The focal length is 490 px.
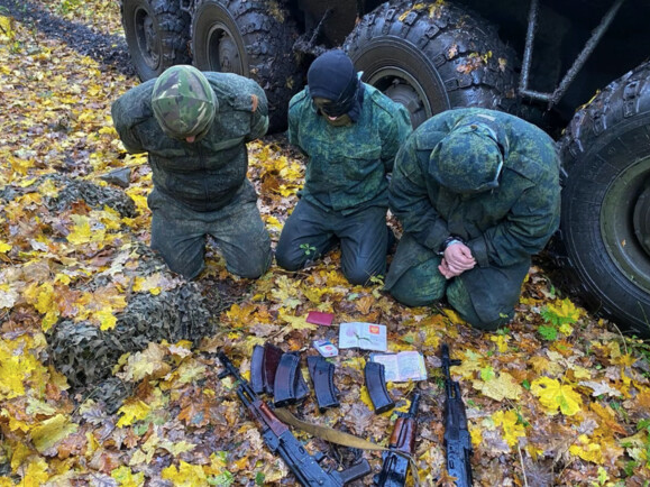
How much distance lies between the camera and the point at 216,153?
10.9ft

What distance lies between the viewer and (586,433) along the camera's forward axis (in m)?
2.70

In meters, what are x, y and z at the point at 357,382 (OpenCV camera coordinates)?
(0.20, 0.85, 3.00)

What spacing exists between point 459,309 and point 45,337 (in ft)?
8.67

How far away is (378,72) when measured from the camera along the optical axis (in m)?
4.22

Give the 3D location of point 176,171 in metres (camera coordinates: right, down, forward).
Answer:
(-1.06, -0.52, 3.46)

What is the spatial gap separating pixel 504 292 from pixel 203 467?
2195 millimetres

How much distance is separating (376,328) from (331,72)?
1.72 meters

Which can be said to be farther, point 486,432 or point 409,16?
point 409,16

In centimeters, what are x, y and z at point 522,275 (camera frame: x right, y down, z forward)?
(136, 22, 339)

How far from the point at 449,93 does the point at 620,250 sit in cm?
160

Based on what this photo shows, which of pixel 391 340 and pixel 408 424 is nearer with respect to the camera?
pixel 408 424

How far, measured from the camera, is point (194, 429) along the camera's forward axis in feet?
8.75

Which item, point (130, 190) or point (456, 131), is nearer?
point (456, 131)

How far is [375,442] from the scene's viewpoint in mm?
2659

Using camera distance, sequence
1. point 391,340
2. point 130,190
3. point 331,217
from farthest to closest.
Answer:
point 130,190, point 331,217, point 391,340

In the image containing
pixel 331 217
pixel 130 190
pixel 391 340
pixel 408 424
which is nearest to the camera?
pixel 408 424

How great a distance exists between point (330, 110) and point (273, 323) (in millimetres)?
1508

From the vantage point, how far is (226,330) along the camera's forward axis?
3.34 meters

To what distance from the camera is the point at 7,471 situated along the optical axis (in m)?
2.32

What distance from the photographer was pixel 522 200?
9.80 ft

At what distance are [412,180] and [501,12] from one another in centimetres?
174

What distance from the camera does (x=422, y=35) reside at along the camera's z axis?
3713 mm
